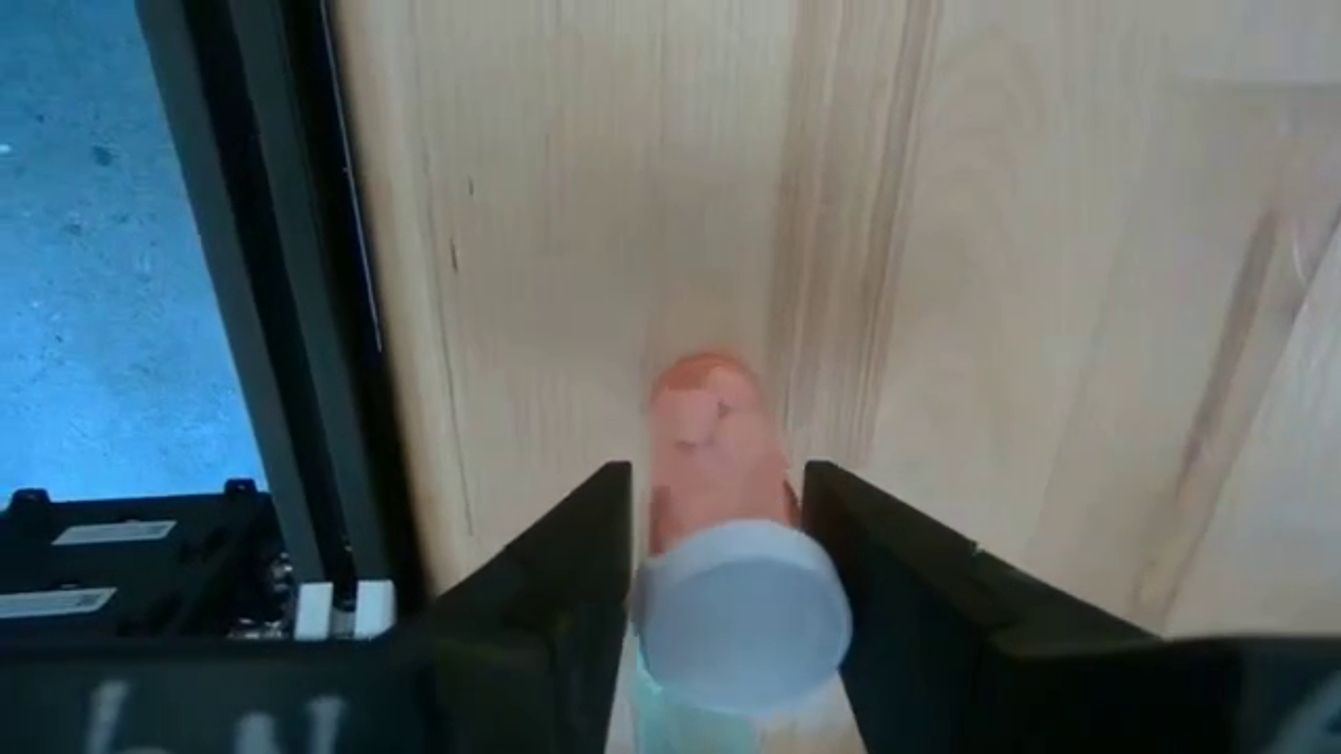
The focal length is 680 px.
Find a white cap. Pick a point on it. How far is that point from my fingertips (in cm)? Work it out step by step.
Where the fingertips would meet: pixel (732, 489), depth ~ 10.9 cm
White cap: pixel (742, 614), depth ~ 8.1 cm
Ahead = object depth - fingertip depth = 8.1 - 10.9 = -2.8 cm
Right of the fingertips ~ -0.2 cm
Down from the fingertips ~ 1.0 cm
Total distance = sqrt(ahead**2 + right**2 + down**2) = sqrt((-2.8)**2 + (-0.2)**2 + 1.0**2) = 3.0 cm
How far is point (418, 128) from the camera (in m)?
0.112
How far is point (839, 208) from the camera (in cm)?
12.4
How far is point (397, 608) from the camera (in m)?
0.147
